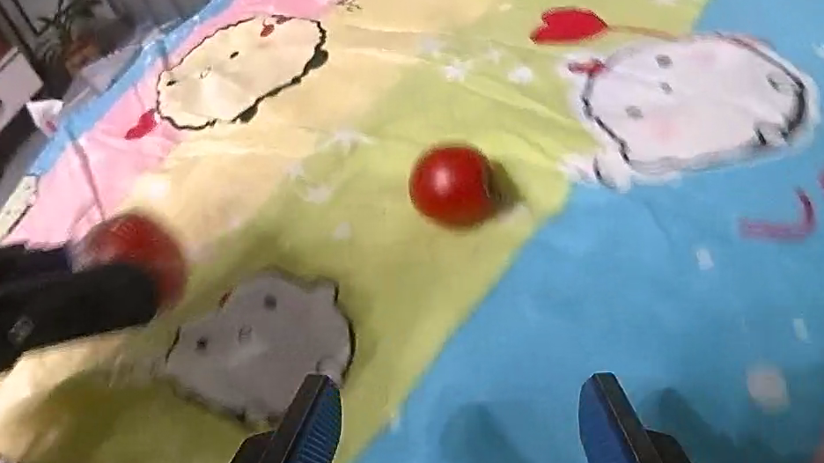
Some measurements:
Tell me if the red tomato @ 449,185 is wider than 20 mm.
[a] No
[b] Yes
[b]
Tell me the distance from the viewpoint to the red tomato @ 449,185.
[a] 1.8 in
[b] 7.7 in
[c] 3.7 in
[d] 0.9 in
[b]
